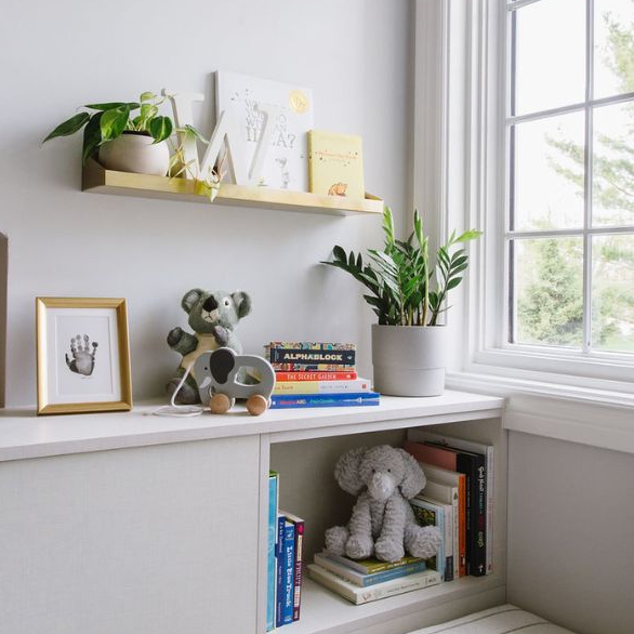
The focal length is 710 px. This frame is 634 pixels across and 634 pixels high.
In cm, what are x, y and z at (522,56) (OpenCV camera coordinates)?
(58, -74, 198)

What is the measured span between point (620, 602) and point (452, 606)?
385 mm

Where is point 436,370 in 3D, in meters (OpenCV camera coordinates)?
(0.31, 0.14, 1.81)

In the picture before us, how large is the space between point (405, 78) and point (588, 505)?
1309 mm

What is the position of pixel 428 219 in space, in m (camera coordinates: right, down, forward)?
(0.33, -0.28, 2.04)

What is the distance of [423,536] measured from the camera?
171cm

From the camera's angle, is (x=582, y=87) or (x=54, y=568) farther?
(x=582, y=87)

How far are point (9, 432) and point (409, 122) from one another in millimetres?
1425

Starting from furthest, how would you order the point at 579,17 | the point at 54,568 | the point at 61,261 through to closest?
the point at 579,17
the point at 61,261
the point at 54,568

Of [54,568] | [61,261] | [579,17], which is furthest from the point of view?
[579,17]

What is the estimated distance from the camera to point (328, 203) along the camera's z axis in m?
1.75

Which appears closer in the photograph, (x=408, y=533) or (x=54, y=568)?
(x=54, y=568)

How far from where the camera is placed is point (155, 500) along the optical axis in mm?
1262

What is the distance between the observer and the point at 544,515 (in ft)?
5.63

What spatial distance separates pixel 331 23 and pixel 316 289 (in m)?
0.73

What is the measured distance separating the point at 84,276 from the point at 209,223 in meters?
0.33

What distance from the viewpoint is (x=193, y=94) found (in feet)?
5.27

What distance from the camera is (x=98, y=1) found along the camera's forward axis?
158 cm

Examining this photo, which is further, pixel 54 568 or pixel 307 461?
pixel 307 461

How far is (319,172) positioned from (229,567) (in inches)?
39.3

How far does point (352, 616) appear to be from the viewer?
1.54 meters

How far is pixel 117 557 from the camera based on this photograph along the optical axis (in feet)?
4.02

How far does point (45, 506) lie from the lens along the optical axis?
1157 millimetres
